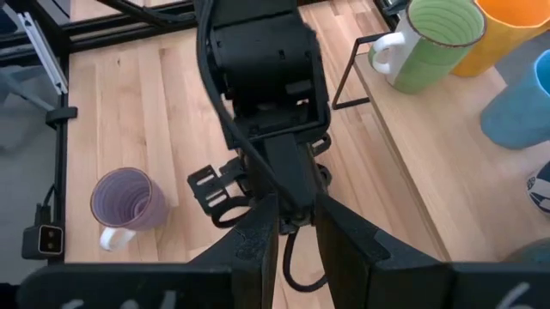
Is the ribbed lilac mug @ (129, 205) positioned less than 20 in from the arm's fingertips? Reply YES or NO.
YES

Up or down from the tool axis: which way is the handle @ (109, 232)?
down

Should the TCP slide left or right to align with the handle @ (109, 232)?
left

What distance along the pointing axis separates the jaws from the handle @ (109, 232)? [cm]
22.1 cm

